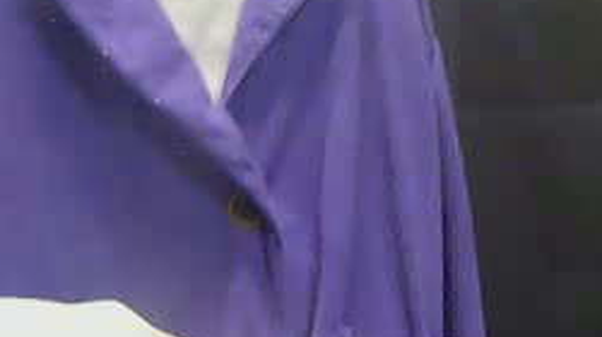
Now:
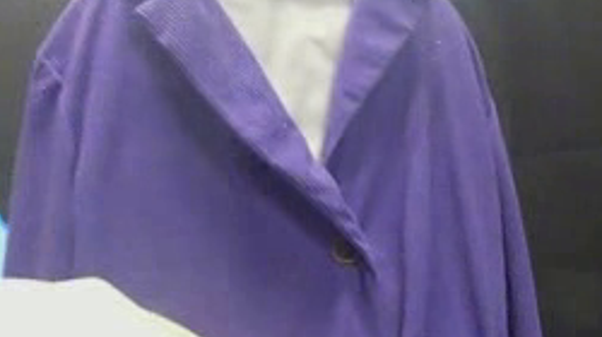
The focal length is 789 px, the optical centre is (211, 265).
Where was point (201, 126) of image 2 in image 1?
[70, 53]
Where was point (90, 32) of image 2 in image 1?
out of view
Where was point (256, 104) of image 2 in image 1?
[141, 31]
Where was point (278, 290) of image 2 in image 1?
[161, 256]
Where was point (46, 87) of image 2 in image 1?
out of view
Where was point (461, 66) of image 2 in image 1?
out of view
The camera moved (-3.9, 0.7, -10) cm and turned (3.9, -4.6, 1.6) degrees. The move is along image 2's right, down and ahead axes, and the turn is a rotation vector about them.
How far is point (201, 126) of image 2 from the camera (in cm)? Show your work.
Match in image 1: (70, 53)
Lens distortion: too large to triangulate
Depth by eye ~ 53.2 cm
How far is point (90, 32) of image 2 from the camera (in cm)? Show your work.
Match in image 1: out of view, so can't triangulate
Depth by eye ~ 52.2 cm
